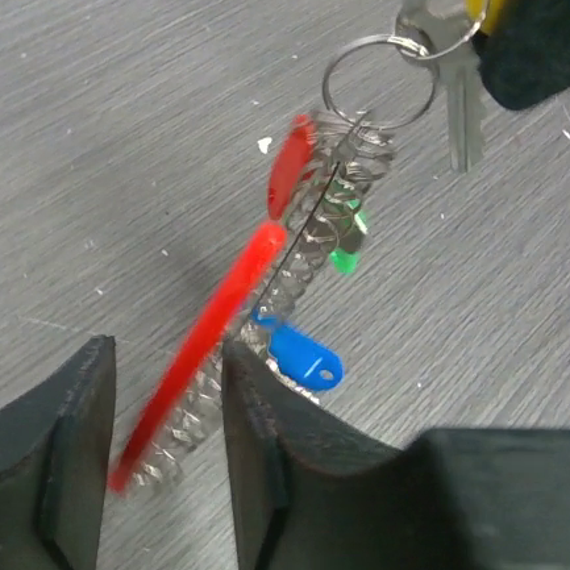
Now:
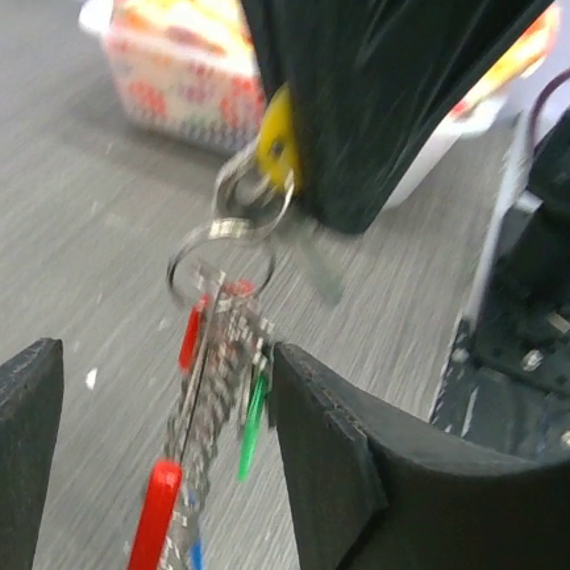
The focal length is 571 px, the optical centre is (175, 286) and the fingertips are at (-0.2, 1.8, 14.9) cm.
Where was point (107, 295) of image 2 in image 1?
[301, 59]
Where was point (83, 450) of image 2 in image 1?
[235, 221]
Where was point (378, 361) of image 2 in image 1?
out of view
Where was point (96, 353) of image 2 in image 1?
[274, 119]
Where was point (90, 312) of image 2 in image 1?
[276, 71]
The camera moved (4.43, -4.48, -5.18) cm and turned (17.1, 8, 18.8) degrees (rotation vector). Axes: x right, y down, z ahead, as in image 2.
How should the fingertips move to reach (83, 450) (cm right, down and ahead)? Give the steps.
Match in image 1: (235, 221)
Lens distortion: small
With the camera's turn undone = (235, 221) rotated by (-17.1, -8, -18.8) degrees = (160, 387)
Disparity in x = 160 - 83 = 77 px
Pixels from centre = 160 - 175 = -15 px
Depth = (focal length * move right - pixels from centre * move ahead) / disparity = (571 * 4.43 - (-15) * (-5.18)) / 77 = (2529.53 - 77.7) / 77 = 2451.83 / 77 = 31.8 cm
Right of the camera = (x - centre x) * depth / focal length = (83 - 175) * 31.8 / 571 = -5.1 cm
Down from the camera = (y - centre y) * depth / focal length = (450 - 286) * 31.8 / 571 = 9.1 cm
Offset = (right, down, depth) - fingertips = (-5.1, 9.1, 31.8) - (-0.2, 1.8, 14.9) = (-4.9, 7.3, 16.9) cm
If I closed now, would that point be between the fingertips? no
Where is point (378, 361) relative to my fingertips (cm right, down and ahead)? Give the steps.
Match in image 1: out of view, so can't triangulate
Depth: about 37.6 cm
Right of the camera = (x - centre x) * depth / focal length = (378 - 175) * 37.6 / 571 = 13.4 cm
Down from the camera = (y - centre y) * depth / focal length = (361 - 286) * 37.6 / 571 = 4.9 cm
Offset = (right, down, depth) - fingertips = (13.4, 4.9, 37.6) - (-0.2, 1.8, 14.9) = (13.6, 3.1, 22.7) cm
If I closed now, would that point be between the fingertips? no
